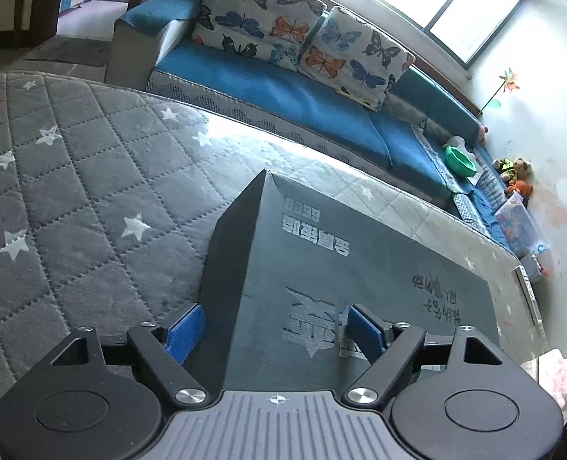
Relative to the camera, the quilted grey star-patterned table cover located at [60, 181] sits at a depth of 18.3 centimeters.
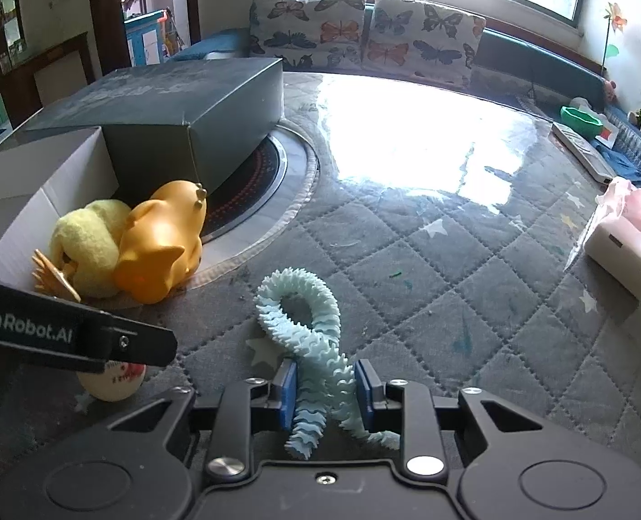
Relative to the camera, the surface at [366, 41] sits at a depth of 154.3 centimeters.
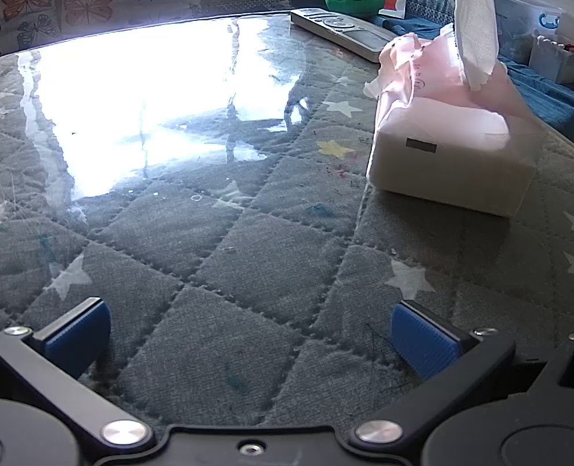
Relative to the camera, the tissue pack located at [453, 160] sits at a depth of 19.5 centimeters.
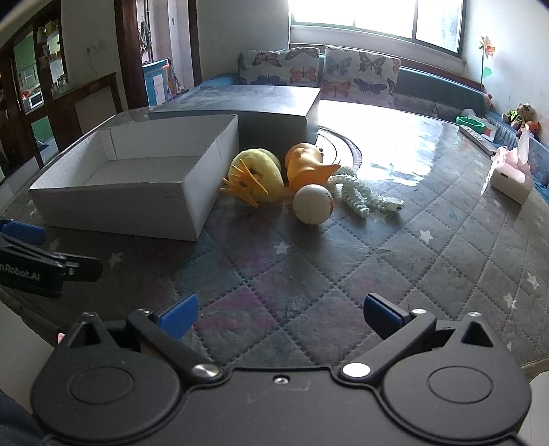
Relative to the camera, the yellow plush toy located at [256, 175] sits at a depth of 25.7 centimeters.
